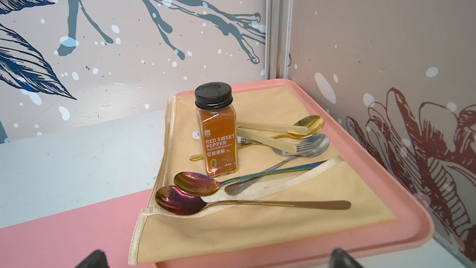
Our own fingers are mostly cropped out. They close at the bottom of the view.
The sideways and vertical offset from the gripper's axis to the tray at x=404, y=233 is 17.1 centimeters right and 8.5 centimeters down.
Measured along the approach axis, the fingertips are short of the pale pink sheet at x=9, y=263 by 8.5 centimeters.
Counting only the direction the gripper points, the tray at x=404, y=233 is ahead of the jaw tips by 8.8 centimeters.
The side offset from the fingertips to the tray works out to 17.1 centimeters right.
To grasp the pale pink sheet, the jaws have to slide left.
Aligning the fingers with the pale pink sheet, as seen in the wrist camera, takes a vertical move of 12.5 centimeters down.
